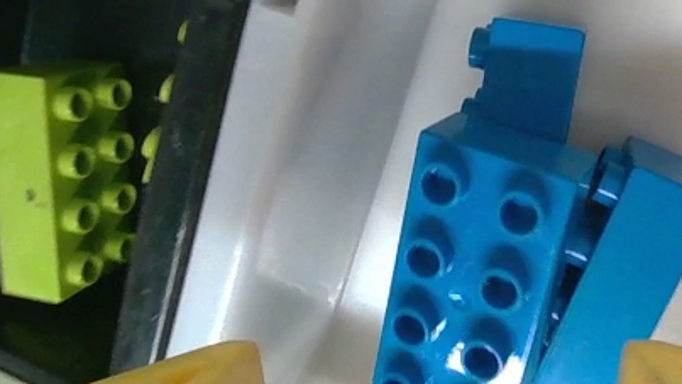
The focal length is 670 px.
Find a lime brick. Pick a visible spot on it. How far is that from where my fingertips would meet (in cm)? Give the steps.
Where the fingertips would meet: pixel (441, 373), depth ≈ 9.3 cm
Lime brick: pixel (61, 149), depth ≈ 17.8 cm
Ahead = object depth - fingertip depth = 17.8 - 9.3 = 8.5 cm
Right of the fingertips ≈ -10.2 cm
Down from the fingertips ≈ -2.8 cm
Total distance = √(ahead² + right² + down²) = √(8.5² + (-10.2)² + (-2.8)²) = 13.6 cm
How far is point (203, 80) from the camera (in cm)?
10.9
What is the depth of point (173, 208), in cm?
11.5
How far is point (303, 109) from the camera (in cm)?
11.3
